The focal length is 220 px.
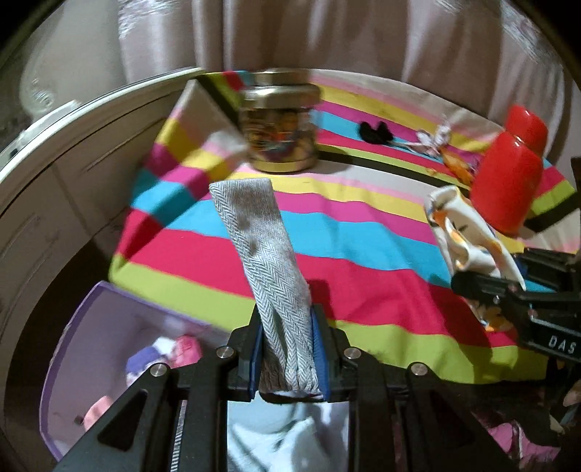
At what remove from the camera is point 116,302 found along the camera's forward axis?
20.9 centimetres

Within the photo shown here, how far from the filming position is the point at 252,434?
0.146m

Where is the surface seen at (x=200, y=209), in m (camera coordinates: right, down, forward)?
(-0.120, -0.057, 0.293)

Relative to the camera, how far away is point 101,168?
24.3 cm

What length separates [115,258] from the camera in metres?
0.228

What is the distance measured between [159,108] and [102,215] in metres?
0.218

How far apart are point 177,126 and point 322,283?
1.032 feet

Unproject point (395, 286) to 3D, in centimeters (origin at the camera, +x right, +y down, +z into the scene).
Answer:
(11.0, 3.6, 20.4)

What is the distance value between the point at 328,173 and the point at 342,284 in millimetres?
216

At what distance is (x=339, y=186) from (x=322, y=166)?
0.068 m

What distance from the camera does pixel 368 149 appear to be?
1.424ft

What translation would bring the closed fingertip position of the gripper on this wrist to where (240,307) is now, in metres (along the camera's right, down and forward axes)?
(-0.041, 0.018, 0.066)

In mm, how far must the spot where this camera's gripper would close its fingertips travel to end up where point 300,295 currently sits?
20

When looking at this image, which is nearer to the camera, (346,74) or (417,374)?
(417,374)

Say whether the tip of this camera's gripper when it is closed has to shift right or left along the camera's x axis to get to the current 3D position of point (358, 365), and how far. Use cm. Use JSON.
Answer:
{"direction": "right", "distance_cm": 2.6}

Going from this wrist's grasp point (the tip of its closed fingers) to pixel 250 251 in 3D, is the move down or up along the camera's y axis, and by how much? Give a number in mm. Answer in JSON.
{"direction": "up", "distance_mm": 34}

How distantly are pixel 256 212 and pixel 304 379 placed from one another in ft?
0.296

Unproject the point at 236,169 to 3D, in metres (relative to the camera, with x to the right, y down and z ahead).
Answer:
(-0.086, -0.140, 0.363)

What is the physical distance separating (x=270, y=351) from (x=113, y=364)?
238 mm

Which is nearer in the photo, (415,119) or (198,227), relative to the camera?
(198,227)

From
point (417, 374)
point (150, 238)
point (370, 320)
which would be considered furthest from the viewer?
point (150, 238)

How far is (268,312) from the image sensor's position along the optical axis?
10.4 centimetres

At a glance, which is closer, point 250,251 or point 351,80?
point 250,251

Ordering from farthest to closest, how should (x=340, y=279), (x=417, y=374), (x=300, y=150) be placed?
(x=300, y=150) → (x=340, y=279) → (x=417, y=374)

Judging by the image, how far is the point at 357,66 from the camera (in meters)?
0.409

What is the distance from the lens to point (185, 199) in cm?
29.2

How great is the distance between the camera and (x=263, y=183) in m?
0.122
